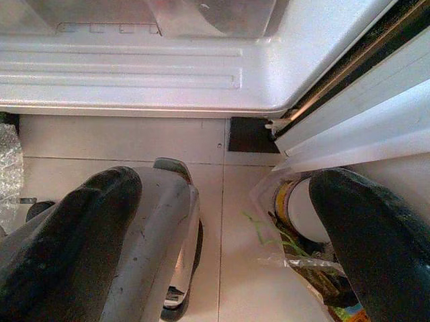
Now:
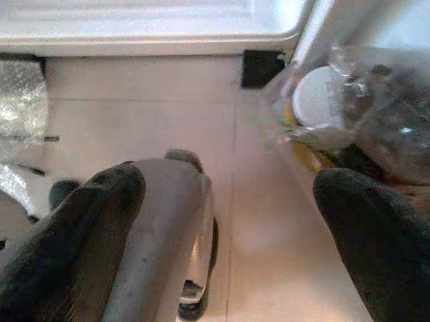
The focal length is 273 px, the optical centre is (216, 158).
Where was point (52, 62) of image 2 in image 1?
[27, 120]
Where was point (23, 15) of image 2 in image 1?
out of view
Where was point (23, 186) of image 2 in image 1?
out of view
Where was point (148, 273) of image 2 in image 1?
on the gripper
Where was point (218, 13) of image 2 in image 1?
[207, 85]
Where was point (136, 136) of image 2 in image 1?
hidden
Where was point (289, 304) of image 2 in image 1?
out of view
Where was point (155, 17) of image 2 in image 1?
[140, 86]
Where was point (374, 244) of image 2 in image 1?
on the gripper
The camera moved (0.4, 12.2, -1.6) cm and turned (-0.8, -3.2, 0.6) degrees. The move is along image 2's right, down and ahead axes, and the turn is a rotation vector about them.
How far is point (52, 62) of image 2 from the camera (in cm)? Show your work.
Match in image 1: (27, 120)
Lens distortion: small
Corrected for the turn = (27, 120) rotated by (0.8, 3.2, -0.6) degrees = (48, 119)
Shift in y = 119 − 62 = 57 px
Pixels from centre = 119 − 158 = -39 px
Depth = (focal length × move down − pixels from centre × move ahead) / shift = (273 × 12.2 − (-39) × (-1.6)) / 57 = (3330.6 − 62.4) / 57 = 3268.2 / 57 = 57.3 cm
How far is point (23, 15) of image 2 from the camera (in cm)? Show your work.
Match in image 1: out of view, so can't triangulate
Estimated depth ≈ 50.3 cm
